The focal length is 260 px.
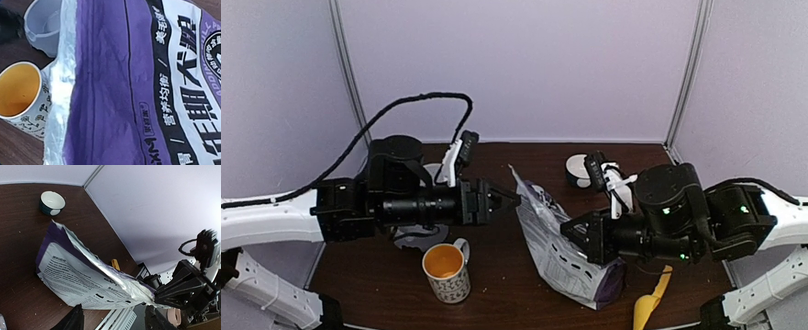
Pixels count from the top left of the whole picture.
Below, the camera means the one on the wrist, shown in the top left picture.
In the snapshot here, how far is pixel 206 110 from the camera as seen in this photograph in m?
0.173

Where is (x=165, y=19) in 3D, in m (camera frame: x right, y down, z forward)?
(0.040, -0.044, 0.181)

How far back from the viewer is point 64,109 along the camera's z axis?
0.108m

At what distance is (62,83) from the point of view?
114 millimetres

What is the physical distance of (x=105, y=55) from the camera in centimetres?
14.2

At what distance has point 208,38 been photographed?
212 mm

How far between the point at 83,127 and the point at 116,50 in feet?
0.179

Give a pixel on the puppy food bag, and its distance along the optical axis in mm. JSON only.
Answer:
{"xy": [182, 117], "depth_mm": 158}

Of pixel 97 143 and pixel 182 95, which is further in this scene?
pixel 182 95

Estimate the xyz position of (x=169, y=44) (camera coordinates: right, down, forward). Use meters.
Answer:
(0.040, -0.026, 0.176)

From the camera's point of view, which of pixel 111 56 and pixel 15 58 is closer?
pixel 111 56

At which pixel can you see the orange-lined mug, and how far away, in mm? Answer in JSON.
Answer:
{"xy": [15, 95], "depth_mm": 385}

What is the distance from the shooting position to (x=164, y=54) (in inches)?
6.73

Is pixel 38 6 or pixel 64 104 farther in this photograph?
pixel 38 6

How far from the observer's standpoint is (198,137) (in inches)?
6.06

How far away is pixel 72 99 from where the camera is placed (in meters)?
0.110

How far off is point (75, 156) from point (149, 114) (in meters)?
0.059

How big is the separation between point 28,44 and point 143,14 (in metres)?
0.425

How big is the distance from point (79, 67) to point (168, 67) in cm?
7.3

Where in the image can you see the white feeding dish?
(45,27)
